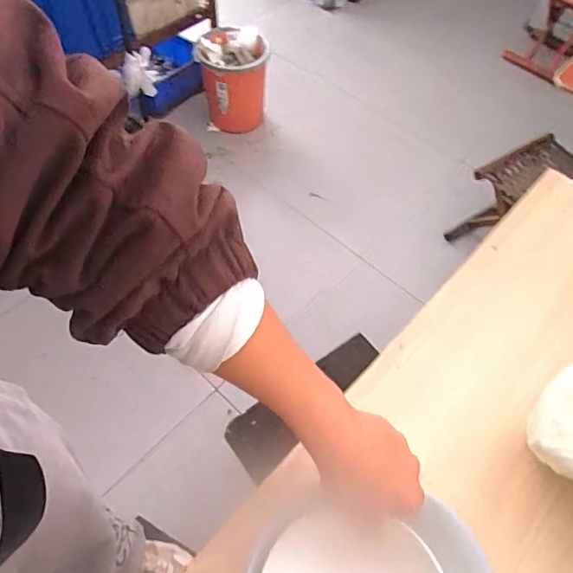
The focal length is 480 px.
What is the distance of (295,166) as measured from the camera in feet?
5.289

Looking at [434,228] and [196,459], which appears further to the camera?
[434,228]

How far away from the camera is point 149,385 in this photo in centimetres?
118.6

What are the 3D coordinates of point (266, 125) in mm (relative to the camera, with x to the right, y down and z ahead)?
(-72, -565, 1704)

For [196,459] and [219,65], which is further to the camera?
[219,65]

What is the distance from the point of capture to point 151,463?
1144mm

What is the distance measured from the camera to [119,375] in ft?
3.860

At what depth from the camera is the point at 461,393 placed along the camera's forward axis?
0.490 m

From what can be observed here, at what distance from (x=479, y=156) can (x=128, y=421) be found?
1369mm

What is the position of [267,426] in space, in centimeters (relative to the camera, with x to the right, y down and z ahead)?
(-4.8, 34.3, 118.6)

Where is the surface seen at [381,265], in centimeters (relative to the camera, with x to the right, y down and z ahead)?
(32.1, -7.2, 164.1)

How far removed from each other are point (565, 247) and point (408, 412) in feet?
0.982

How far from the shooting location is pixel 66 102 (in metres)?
0.190

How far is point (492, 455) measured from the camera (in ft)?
1.506

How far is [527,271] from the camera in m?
0.572

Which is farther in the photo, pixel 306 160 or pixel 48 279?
pixel 306 160

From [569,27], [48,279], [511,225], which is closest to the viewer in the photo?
[48,279]

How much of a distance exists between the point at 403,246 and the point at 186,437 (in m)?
0.919

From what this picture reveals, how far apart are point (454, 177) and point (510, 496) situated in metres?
1.293

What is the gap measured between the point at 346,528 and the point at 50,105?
31.4 cm

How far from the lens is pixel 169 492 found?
3.681 ft

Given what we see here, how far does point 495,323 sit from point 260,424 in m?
0.770

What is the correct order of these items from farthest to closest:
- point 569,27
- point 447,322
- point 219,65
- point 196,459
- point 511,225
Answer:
point 569,27 > point 219,65 > point 196,459 > point 511,225 > point 447,322
